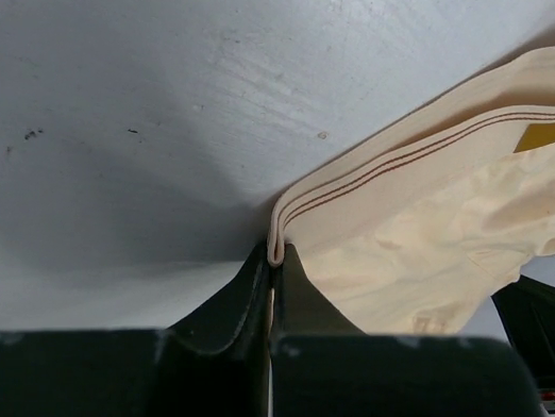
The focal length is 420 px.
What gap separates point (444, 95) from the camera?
13.2 cm

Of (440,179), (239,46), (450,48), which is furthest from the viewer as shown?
(440,179)

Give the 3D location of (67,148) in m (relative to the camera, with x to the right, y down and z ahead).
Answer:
(-0.043, -0.012, 0.087)

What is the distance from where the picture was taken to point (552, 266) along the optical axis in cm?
45.1

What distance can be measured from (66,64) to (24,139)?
1.8cm

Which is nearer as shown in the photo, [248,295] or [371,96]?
[248,295]

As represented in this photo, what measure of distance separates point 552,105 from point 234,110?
0.444 feet

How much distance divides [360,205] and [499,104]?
0.062m

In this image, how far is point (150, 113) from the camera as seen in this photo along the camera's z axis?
90mm

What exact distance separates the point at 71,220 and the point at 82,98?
0.034m

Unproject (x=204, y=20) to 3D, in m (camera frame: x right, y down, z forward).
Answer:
(-0.014, -0.036, 0.080)

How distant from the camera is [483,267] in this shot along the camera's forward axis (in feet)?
0.956

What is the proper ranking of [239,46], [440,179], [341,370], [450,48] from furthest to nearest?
[440,179], [450,48], [239,46], [341,370]

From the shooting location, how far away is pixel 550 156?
0.674ft

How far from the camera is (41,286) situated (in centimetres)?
11.4

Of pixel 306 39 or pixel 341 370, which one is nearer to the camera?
pixel 341 370

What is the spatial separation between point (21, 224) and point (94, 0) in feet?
0.178

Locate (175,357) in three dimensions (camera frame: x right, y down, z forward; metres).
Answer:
(-0.009, 0.013, 0.037)

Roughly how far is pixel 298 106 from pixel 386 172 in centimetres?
5.5

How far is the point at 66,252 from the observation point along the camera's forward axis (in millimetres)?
109

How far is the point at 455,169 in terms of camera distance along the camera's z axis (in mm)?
169

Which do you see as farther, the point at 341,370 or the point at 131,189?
the point at 131,189

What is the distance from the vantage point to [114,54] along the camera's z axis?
0.254 ft
